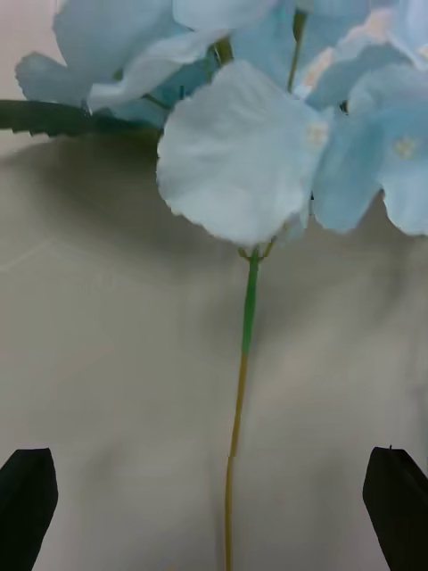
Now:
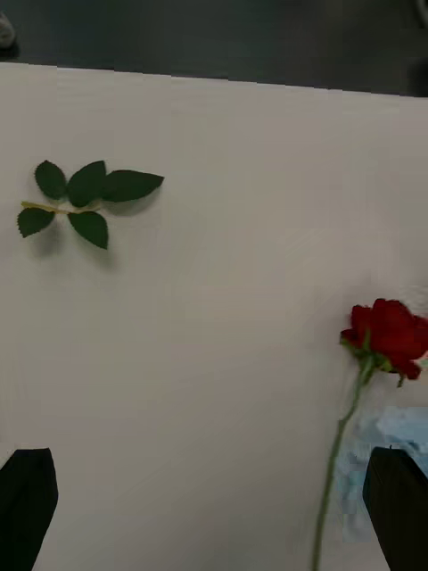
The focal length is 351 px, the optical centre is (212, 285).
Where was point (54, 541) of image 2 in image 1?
out of view
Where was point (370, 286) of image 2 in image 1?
out of view
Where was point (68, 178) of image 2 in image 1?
out of view
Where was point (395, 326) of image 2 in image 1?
out of view
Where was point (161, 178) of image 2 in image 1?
out of view
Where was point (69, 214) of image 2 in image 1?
out of view
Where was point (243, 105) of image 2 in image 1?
out of view
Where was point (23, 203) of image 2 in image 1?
out of view
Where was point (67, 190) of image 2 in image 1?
out of view
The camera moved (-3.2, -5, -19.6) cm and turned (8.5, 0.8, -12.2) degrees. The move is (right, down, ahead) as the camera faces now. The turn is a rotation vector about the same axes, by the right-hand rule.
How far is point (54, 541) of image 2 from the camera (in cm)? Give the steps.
In image 1: out of view, so can't triangulate
Depth by eye ≈ 27.2 cm
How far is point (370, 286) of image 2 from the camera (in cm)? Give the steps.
In image 1: out of view, so can't triangulate
Depth by eye ≈ 44.8 cm
